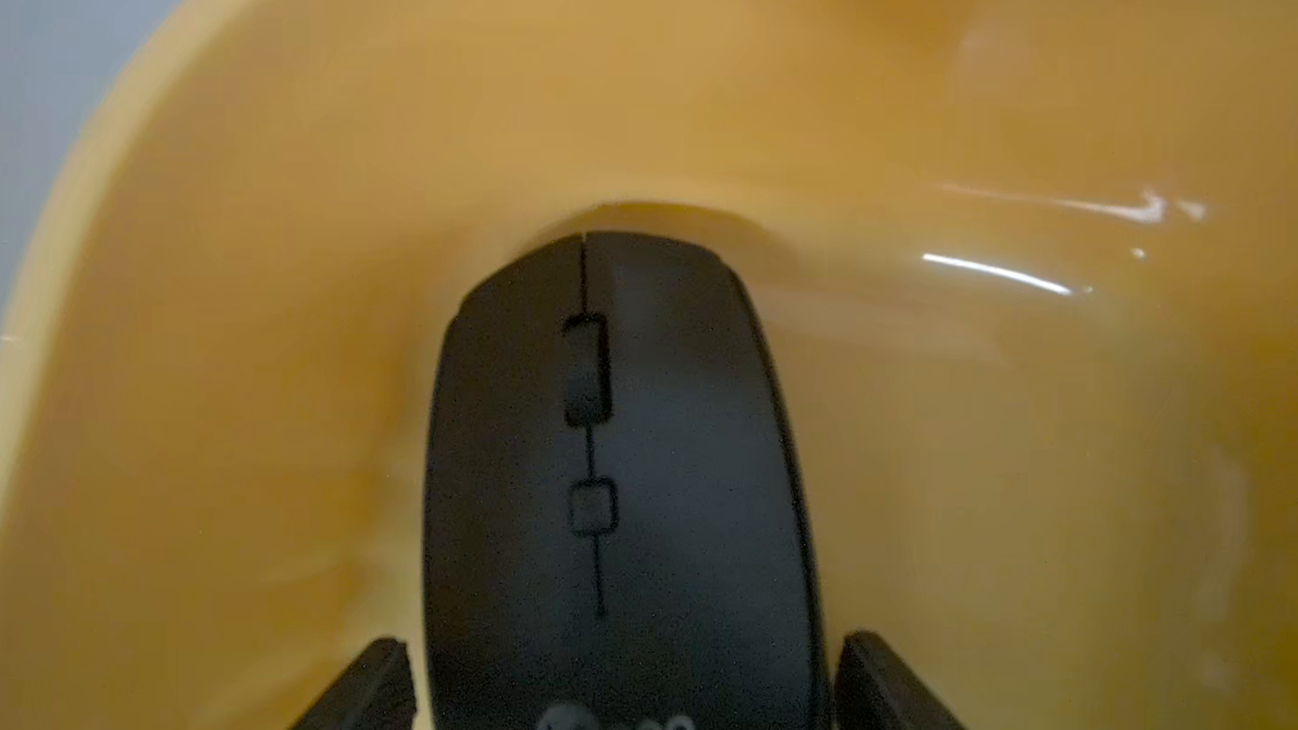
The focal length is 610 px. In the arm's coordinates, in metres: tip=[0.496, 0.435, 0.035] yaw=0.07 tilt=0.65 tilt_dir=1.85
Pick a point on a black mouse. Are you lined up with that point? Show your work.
Black mouse: pixel (617, 517)
Spot straight below the gripper: (626, 668)
Gap right in the image ~ 0.002 m
Gap up in the image ~ 0.024 m
Image right, in the arm's axes = (cos(yaw), sin(yaw)) = (cos(0.07), sin(0.07)) = (0.998, 0.070)
Image up, in the arm's axes = (-sin(yaw), cos(yaw)) = (-0.070, 0.998)
Move = gap right * image right + gap up * image up = 0.002 * (0.998, 0.070) + 0.024 * (-0.070, 0.998) = (0.000, 0.024) m
New position = tip + move = (0.496, 0.435) + (0.000, 0.024) = (0.496, 0.459) m
Distance to move = sqrt(0.000**2 + 0.024**2) = 0.024 m
Lined up (within 0.02 m)? 0.024 >= 0.02, so no
